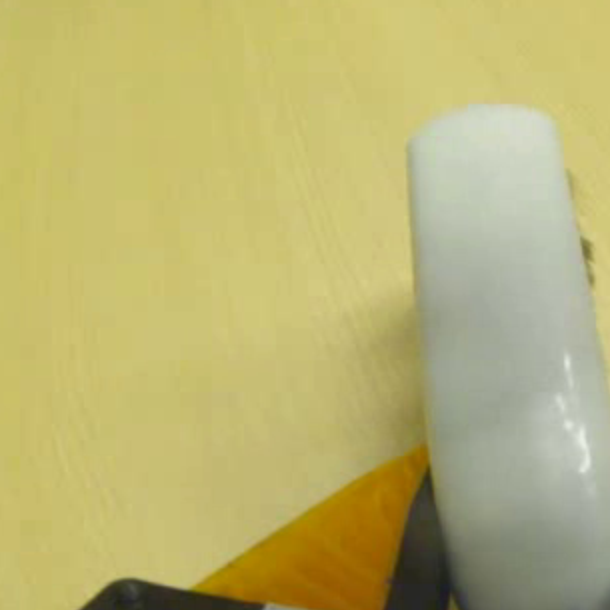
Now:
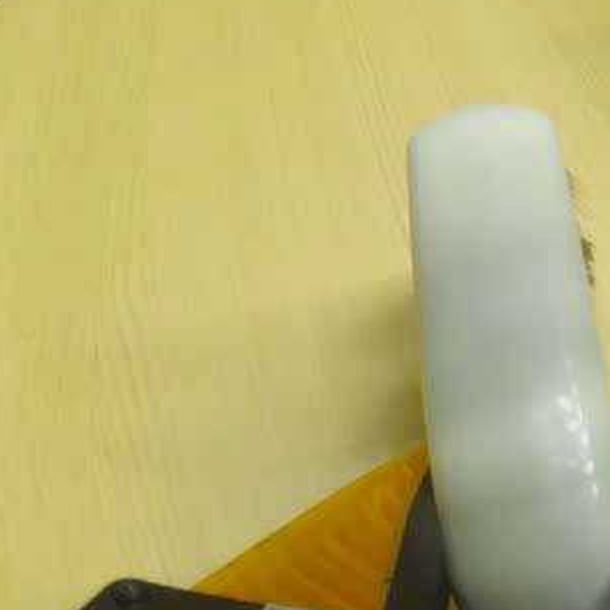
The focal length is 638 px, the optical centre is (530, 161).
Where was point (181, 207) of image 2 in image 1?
[124, 289]
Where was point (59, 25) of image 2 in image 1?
out of view
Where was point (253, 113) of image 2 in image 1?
[187, 181]
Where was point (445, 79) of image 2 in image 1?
[382, 126]
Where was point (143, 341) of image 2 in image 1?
[103, 432]
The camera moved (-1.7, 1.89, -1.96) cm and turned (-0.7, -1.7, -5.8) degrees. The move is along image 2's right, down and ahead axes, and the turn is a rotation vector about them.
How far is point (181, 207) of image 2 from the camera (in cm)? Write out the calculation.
Same point in image 1: (124, 289)
Lens distortion: too large to triangulate
Depth ≈ 25.8 cm
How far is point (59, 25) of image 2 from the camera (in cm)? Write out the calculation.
Same point in image 1: out of view, so can't triangulate
Depth ≈ 32.0 cm
